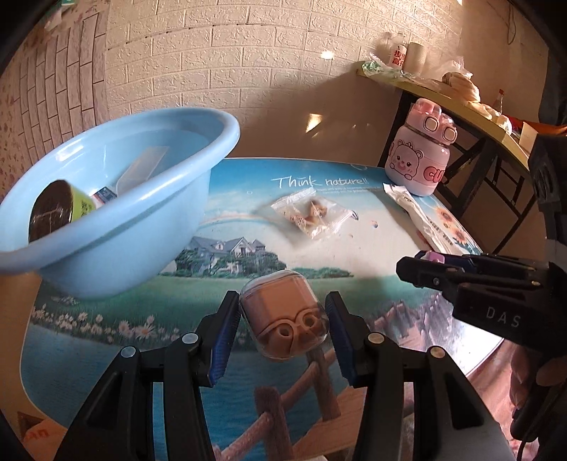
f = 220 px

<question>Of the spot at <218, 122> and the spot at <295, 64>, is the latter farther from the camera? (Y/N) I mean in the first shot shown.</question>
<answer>Y</answer>
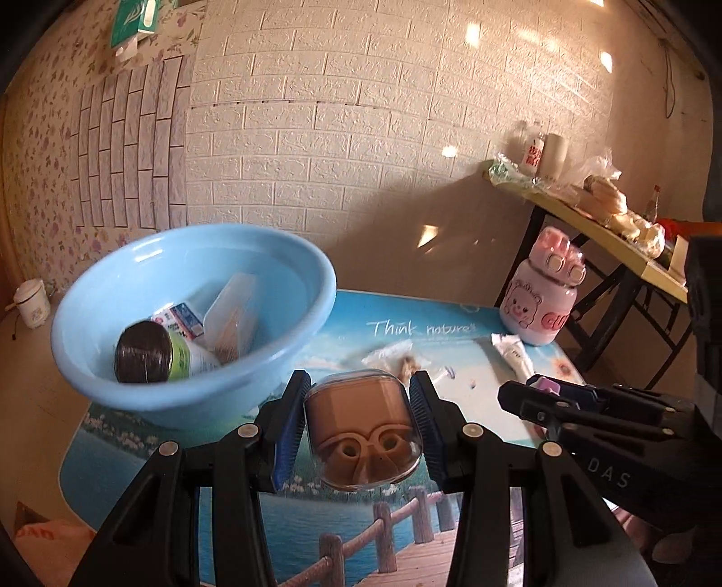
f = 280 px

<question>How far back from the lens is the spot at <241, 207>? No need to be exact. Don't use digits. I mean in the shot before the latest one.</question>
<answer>Twenty-three centimetres</answer>
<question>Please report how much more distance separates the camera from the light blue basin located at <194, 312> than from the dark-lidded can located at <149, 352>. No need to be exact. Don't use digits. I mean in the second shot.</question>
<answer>Fourteen centimetres</answer>
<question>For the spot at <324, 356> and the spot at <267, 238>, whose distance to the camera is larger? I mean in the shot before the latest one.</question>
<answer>The spot at <267, 238></answer>
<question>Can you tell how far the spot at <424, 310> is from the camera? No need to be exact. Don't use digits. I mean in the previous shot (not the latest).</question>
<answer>Sixteen centimetres</answer>
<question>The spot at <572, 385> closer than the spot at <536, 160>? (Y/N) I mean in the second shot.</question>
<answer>Y</answer>
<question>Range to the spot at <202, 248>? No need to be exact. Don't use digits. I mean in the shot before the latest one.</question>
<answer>Eighteen centimetres</answer>
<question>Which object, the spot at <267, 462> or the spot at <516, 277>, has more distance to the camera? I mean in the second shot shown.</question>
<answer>The spot at <516, 277></answer>
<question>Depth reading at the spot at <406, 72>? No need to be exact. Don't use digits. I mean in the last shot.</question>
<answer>Fifty-three centimetres</answer>
